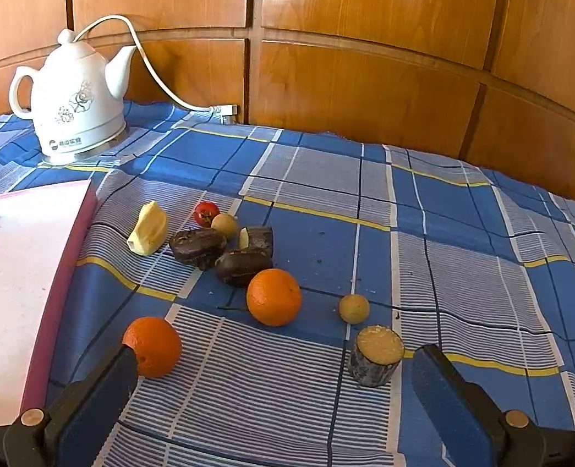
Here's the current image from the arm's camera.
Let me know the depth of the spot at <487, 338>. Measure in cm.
The depth is 25 cm.
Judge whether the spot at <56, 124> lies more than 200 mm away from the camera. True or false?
True.
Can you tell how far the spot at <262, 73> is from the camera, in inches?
The spot at <262, 73> sits about 20 in away.
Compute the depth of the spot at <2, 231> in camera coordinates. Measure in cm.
29 cm or so.
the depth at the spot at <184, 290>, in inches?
That's 10 in.
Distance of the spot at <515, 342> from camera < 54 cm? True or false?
True.
